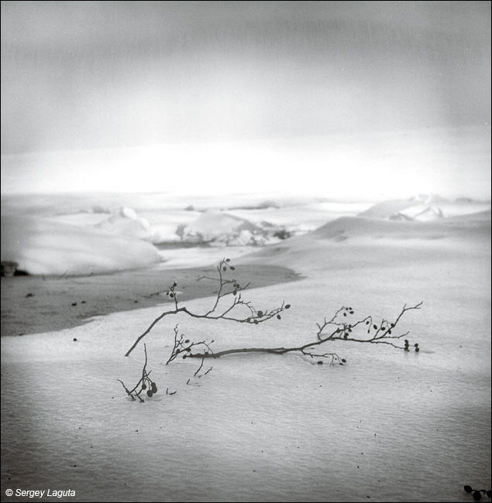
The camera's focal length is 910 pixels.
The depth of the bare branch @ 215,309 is 2.30 metres.
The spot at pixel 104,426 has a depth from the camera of 2.10 metres.
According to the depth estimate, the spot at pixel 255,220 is 2.53 metres from the camera.
